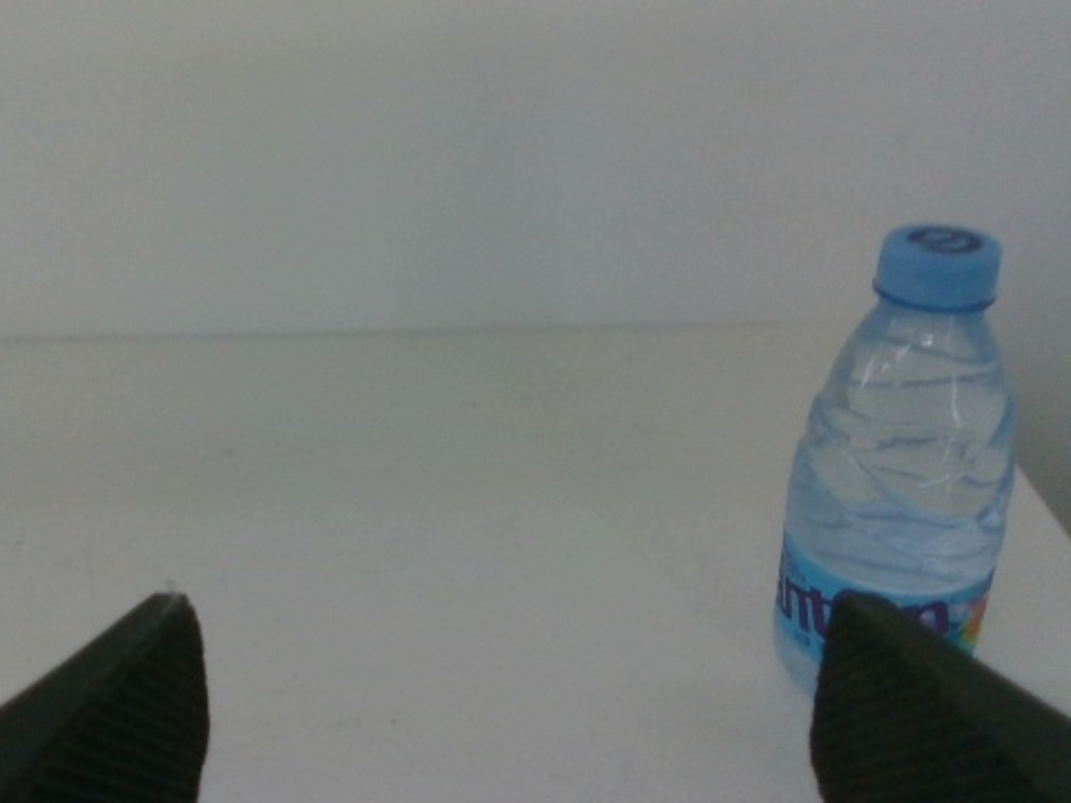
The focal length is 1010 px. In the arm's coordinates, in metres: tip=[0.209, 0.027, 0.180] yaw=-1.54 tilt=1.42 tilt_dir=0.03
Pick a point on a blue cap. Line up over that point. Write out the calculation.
Blue cap: at (940, 264)
Spot straight below the gripper: below the picture
Gap right in the picture ≈ 0.120 m
Gap up in the picture ≈ 0.165 m
Picture right, in the arm's axes = (cos(yaw), sin(yaw)) = (cos(-1.54), sin(-1.54)) = (0.031, -1.000)
Picture up, in the arm's axes = (-sin(yaw), cos(yaw)) = (1.000, 0.031)
Move = gap right × picture right + gap up × picture up = 0.120 × (0.031, -1.000) + 0.165 × (1.000, 0.031) = (0.169, -0.115) m
New position = tip + move = (0.209, 0.027) + (0.169, -0.115) = (0.378, -0.088) m
Distance to move = √(0.169² + (-0.115)²) = 0.204 m
Lined up before moving (within 0.02 m)? 0.204 ≥ 0.02, so no
